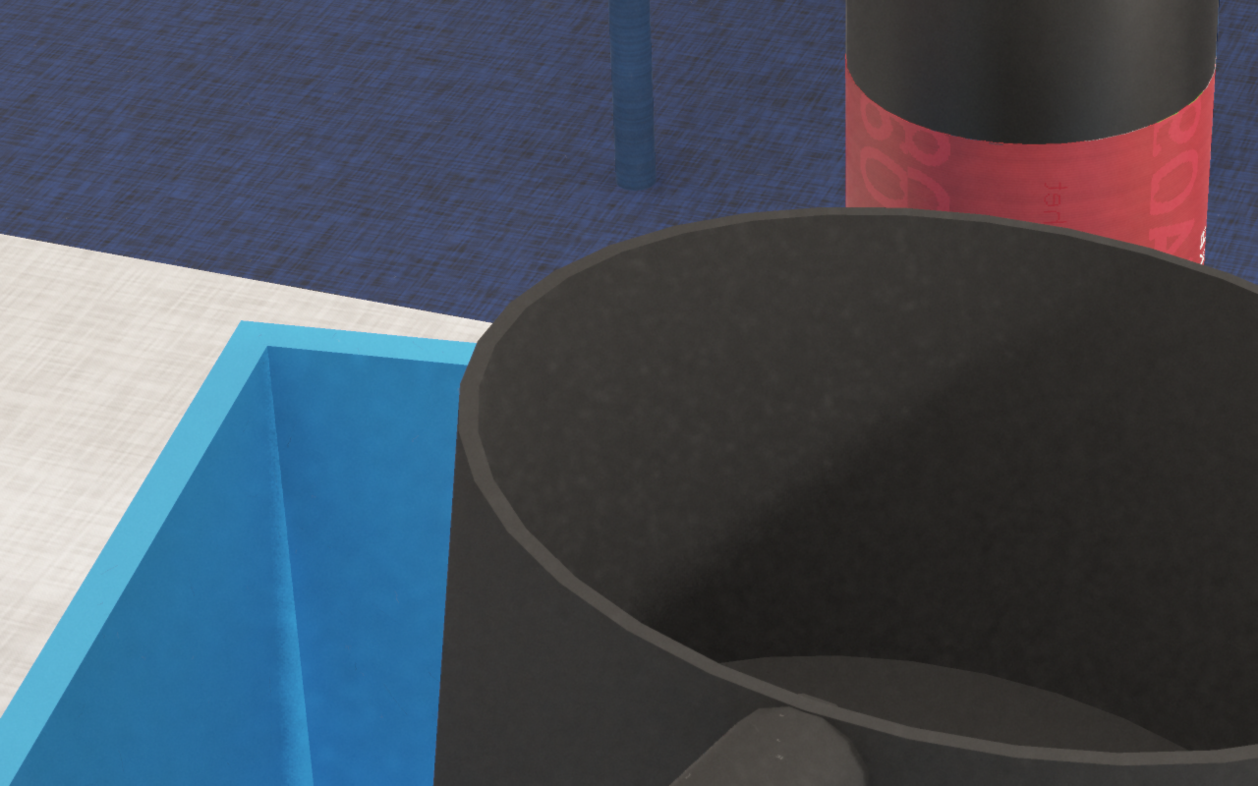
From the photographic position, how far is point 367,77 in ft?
8.788

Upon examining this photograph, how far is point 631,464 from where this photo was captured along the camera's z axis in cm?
64.5

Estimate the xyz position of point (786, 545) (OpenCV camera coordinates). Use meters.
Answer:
(0.029, 0.028, 0.672)

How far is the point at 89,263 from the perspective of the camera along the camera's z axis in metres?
0.995

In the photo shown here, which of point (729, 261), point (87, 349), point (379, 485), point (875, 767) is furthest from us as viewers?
point (87, 349)

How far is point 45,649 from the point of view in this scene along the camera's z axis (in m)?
0.647

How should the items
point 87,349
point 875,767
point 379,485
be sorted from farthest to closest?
point 87,349 → point 379,485 → point 875,767

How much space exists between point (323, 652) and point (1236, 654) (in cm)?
20.7

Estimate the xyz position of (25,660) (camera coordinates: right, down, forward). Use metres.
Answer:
(-0.139, 0.062, 0.845)

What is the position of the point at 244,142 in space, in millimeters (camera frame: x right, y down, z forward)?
(-273, -177, 2602)

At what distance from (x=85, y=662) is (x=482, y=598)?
0.397ft

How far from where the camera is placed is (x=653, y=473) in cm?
65.0

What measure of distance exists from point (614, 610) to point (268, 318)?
45.9cm

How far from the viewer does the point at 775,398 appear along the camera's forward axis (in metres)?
0.656

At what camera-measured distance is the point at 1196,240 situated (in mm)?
762

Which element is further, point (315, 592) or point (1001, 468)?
point (315, 592)

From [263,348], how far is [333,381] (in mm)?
15

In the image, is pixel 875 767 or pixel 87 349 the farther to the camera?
pixel 87 349

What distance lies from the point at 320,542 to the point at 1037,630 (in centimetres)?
15.9

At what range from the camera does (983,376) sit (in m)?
0.659

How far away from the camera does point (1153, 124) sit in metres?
0.731

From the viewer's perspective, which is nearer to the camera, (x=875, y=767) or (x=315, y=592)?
(x=875, y=767)

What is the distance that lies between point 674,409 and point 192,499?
104 millimetres
